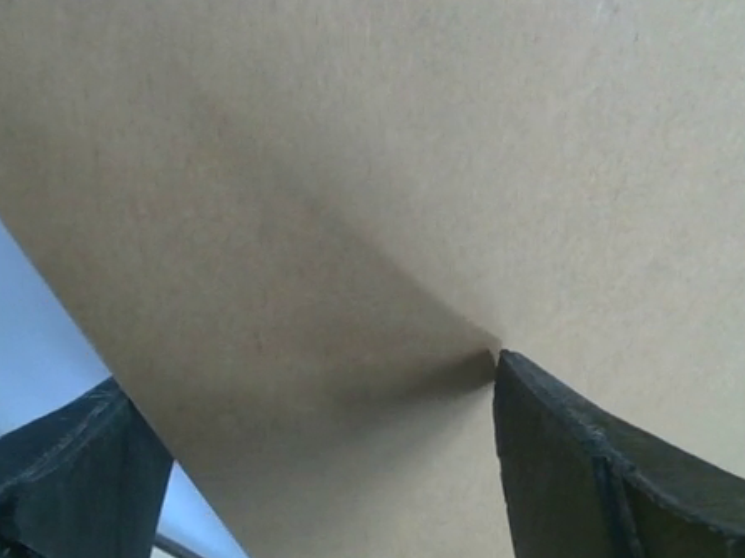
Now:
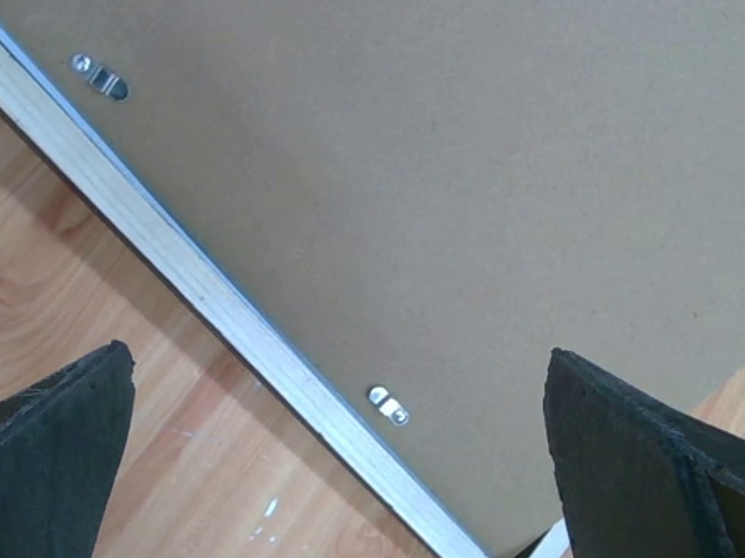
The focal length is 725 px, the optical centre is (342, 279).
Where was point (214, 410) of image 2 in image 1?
out of view
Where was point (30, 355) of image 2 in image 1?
out of view
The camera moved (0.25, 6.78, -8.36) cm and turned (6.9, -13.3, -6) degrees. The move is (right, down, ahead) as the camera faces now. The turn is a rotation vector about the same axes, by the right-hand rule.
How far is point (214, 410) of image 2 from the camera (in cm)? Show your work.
Same point in image 1: out of view, so can't triangulate
Depth: about 31.2 cm
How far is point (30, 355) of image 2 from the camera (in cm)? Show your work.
Same point in image 1: out of view, so can't triangulate
Depth: about 28.8 cm
